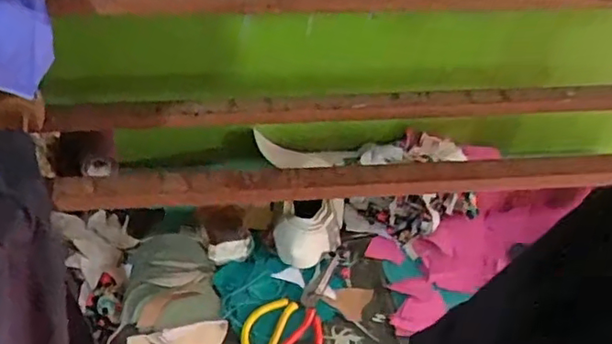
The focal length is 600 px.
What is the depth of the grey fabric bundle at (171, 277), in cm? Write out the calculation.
Edge pixels: (122, 303), (221, 303)
True span ≈ 14.0 cm
Span in the image = 221 − 122 = 99 px
Depth = focal length × true span ÷ span in the image = 600 × 14.0 ÷ 99 = 84.8 cm
